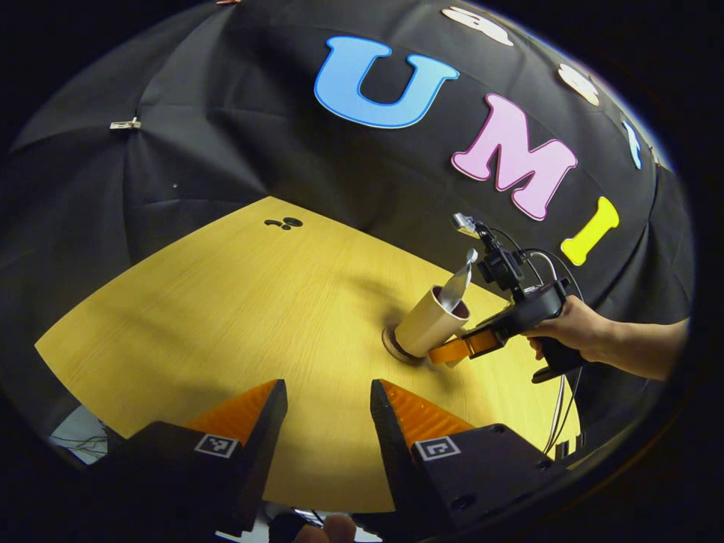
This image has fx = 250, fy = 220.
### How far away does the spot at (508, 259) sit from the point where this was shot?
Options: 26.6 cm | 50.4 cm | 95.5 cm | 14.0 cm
26.6 cm

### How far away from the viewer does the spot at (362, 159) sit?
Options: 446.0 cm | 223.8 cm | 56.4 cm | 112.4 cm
56.4 cm

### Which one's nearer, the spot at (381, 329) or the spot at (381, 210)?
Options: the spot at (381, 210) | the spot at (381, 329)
the spot at (381, 329)

